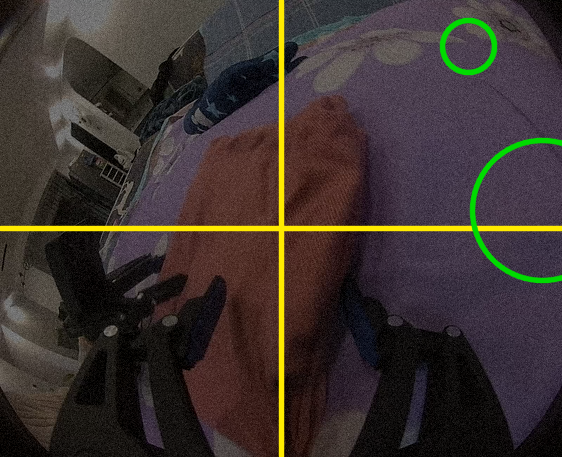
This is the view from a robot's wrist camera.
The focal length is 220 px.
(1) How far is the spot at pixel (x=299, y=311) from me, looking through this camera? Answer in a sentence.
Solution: The spot at pixel (x=299, y=311) sits 8.8 cm from the camera.
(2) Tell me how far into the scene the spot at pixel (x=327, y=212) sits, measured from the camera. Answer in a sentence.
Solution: The depth at the spot at pixel (x=327, y=212) is 10.4 cm.
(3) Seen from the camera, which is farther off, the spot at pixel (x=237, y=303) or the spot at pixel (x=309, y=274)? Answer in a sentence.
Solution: Of the spot at pixel (x=237, y=303) and the spot at pixel (x=309, y=274), the one sitting further away is the spot at pixel (x=237, y=303).
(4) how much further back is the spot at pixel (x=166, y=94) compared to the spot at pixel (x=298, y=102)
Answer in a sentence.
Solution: The extra depth of the spot at pixel (x=166, y=94) over the spot at pixel (x=298, y=102) is 98.0 cm.
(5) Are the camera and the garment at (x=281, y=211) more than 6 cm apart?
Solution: yep
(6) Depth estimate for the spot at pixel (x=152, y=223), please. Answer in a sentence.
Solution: The spot at pixel (x=152, y=223) sits 39.6 cm from the camera.
